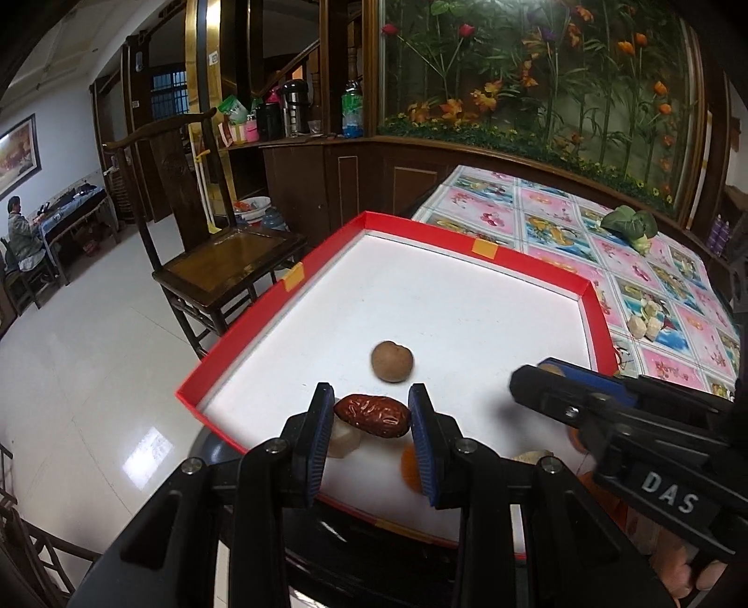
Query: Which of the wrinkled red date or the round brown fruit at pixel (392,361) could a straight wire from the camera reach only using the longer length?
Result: The round brown fruit
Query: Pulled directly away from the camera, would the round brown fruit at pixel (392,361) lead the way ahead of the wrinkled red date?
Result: Yes
